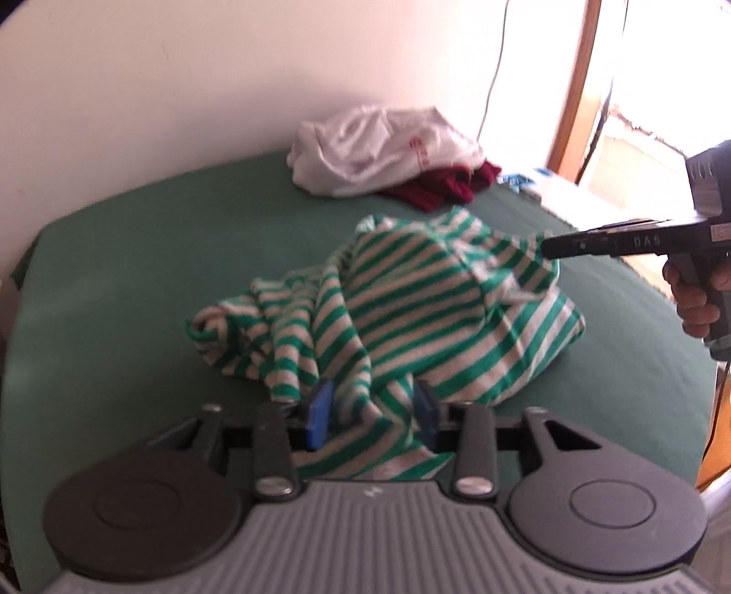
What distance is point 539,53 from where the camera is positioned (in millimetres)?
824

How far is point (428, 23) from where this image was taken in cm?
56.5

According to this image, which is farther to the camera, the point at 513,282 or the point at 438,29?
the point at 438,29

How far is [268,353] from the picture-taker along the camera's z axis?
0.649 ft

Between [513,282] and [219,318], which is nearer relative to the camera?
[219,318]

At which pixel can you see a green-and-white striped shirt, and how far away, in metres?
[411, 310], 0.210 metres

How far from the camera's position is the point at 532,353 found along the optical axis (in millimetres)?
228

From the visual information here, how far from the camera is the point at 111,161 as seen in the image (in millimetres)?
382

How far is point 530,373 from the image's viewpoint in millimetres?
220

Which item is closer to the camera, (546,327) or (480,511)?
(480,511)

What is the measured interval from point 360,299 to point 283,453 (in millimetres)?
142

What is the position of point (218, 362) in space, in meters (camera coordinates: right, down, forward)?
(-0.109, 0.039, 0.214)

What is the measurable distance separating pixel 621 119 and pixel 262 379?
2.62m

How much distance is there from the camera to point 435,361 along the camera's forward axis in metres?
0.20

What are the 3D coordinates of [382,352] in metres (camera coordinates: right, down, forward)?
(0.003, 0.027, 0.195)

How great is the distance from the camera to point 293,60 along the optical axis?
1.572 ft

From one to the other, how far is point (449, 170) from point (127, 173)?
20.34 inches

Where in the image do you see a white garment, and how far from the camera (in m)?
(375, 146), 0.441 m

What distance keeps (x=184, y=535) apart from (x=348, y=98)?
28.39 inches

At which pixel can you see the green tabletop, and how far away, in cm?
(137, 274), 28.6 cm
